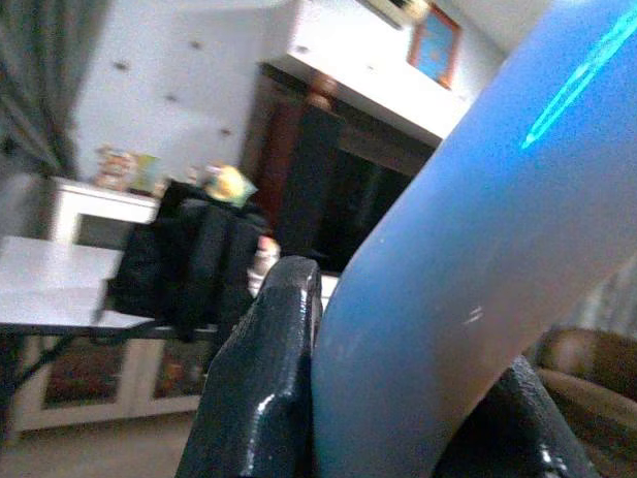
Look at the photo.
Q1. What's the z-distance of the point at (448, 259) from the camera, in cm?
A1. 6.6cm.

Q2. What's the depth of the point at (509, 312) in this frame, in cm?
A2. 6.5cm.

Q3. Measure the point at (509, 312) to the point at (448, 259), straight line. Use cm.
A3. 1.3cm.

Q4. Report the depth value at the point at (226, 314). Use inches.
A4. 29.5in.

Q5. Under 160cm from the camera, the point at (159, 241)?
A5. Yes.

